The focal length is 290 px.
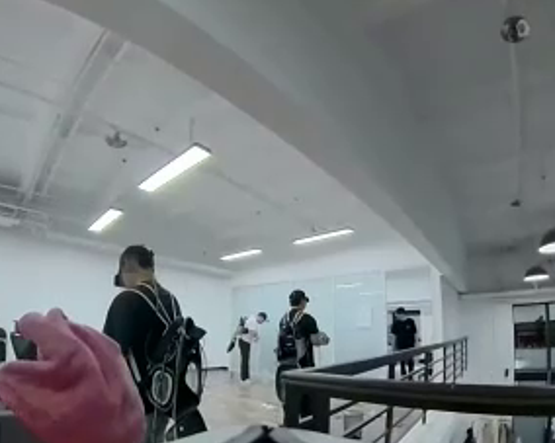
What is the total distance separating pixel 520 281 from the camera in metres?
5.97

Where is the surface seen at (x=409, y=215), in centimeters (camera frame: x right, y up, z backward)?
(113.0, 7.7, -245.2)

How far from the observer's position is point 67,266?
5239 mm

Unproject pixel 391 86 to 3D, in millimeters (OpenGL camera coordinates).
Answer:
(1169, 1428, -2953)

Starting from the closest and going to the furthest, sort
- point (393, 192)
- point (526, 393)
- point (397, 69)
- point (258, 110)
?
point (526, 393) → point (258, 110) → point (393, 192) → point (397, 69)

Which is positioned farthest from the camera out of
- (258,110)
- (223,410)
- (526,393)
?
(223,410)

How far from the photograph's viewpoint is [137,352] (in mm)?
1063

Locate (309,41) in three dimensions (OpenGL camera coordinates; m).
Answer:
(0.186, 1.048, -1.648)

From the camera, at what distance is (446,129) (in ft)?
11.46

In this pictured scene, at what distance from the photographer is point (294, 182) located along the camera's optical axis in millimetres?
5055

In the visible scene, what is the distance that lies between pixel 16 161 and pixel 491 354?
34.136 feet

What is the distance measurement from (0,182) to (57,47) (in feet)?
11.70

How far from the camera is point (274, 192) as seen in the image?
537.2cm

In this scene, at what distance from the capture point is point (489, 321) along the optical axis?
244.97 inches

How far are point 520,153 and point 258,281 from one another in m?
5.96

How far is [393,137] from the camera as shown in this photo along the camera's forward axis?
8.235ft

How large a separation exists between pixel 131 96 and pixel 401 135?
2.86 m

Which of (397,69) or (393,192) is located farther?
(397,69)

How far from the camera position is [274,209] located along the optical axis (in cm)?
607.5

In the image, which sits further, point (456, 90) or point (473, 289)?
point (473, 289)

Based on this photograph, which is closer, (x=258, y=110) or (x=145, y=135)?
(x=258, y=110)

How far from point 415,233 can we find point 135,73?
3224mm

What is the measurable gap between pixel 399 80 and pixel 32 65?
3560 millimetres
